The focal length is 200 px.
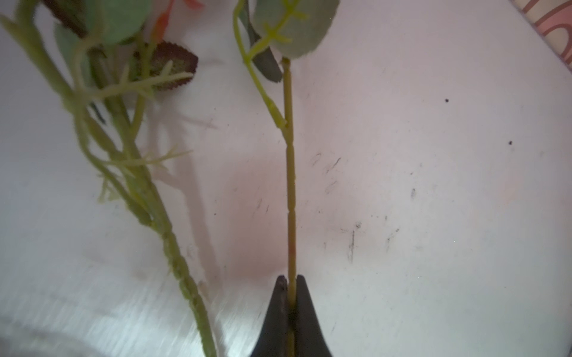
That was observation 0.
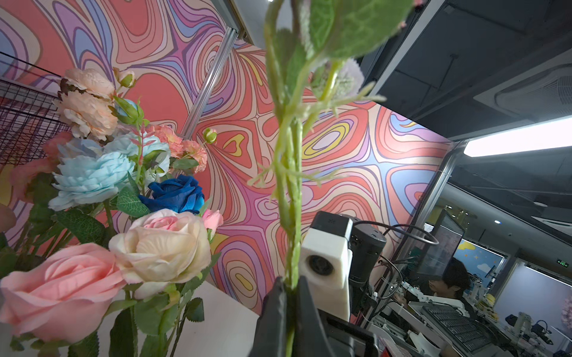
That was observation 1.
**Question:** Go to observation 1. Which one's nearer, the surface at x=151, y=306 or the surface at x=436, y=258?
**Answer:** the surface at x=151, y=306

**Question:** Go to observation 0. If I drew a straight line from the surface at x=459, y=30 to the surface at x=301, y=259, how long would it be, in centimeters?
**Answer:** 18.0 cm

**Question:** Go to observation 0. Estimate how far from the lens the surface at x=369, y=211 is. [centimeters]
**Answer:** 12.0 cm

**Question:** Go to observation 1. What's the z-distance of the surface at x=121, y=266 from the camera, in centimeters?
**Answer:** 14.4 cm

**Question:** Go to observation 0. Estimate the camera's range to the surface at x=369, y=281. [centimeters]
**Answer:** 12.0 cm

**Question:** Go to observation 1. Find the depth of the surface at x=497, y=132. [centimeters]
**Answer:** 59.9 cm

